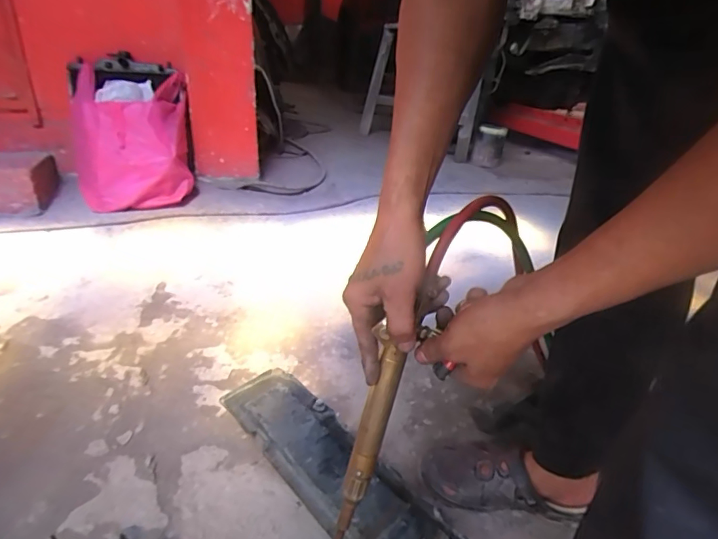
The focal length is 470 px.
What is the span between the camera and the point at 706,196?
0.828 ft

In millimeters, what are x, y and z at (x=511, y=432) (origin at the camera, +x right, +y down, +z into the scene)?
(267, 284, 822)

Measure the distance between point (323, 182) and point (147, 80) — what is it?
0.735 m

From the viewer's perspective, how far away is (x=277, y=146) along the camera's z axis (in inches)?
86.74

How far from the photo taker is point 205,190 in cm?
174.0

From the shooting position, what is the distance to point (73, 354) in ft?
3.152

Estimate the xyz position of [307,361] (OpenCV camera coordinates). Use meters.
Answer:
(-0.110, 0.197, 1.006)

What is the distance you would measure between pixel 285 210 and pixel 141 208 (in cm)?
49.3

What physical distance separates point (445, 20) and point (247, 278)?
41.66 inches

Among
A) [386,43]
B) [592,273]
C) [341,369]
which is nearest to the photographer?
[592,273]

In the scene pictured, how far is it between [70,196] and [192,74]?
625 mm

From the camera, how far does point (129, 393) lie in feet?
2.888

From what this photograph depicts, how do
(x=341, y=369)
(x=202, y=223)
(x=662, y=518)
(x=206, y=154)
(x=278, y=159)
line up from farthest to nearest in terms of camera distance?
(x=278, y=159)
(x=206, y=154)
(x=202, y=223)
(x=341, y=369)
(x=662, y=518)

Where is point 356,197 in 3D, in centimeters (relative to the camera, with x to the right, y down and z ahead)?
(-1.2, -29.4, 191.3)

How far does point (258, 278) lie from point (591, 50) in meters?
1.816

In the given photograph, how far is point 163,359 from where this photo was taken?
985 mm

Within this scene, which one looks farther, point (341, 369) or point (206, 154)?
point (206, 154)

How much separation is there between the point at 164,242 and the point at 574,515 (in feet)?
4.193

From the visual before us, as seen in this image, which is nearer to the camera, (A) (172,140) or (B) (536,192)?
(A) (172,140)

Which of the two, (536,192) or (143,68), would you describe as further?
(536,192)

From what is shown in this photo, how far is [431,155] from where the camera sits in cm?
41.2

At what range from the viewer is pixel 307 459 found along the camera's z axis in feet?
2.087

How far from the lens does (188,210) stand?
164.1cm
